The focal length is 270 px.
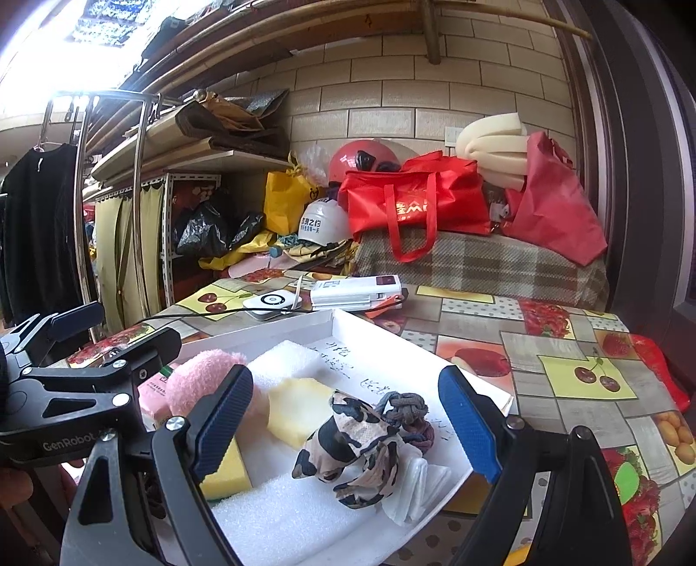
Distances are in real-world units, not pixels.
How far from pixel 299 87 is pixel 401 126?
1.686 ft

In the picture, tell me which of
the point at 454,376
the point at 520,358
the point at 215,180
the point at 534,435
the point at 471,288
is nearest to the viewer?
the point at 534,435

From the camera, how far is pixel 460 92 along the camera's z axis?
0.73m

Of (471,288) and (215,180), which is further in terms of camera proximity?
(215,180)

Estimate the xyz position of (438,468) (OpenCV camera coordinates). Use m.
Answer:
(0.056, 0.105, 0.131)

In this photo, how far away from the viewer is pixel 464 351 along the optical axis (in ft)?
1.08

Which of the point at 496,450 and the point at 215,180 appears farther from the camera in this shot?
the point at 215,180

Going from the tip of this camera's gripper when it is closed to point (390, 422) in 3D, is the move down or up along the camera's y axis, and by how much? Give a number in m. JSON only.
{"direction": "down", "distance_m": 0.055}

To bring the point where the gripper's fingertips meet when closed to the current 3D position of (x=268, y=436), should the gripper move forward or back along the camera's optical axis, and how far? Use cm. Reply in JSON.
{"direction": "forward", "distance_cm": 5.5}

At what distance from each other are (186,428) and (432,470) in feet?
0.44

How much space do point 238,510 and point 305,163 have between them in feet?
3.15

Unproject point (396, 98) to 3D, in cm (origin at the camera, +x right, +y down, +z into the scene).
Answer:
(19.7, -76.6, 82.8)

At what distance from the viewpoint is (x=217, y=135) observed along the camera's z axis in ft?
2.13

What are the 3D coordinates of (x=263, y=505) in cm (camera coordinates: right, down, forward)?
(-4.7, 12.0, 11.4)

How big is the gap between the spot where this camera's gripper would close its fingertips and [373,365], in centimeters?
16.7

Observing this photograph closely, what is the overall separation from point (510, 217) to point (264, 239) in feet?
2.60

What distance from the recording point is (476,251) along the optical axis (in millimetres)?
603

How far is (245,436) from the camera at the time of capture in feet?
0.59

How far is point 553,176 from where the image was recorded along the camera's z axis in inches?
18.48

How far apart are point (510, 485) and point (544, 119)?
1.17m

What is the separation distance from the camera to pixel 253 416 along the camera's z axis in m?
0.20

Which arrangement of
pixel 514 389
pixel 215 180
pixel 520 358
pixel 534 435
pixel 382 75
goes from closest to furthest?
1. pixel 534 435
2. pixel 514 389
3. pixel 520 358
4. pixel 382 75
5. pixel 215 180

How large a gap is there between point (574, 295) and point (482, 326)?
34.4 cm

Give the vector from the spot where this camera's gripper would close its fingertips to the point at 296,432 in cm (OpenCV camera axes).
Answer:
(-3.5, 6.0, 4.1)

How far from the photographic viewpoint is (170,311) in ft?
1.28

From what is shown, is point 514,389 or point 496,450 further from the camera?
point 514,389

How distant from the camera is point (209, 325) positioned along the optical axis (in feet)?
1.20
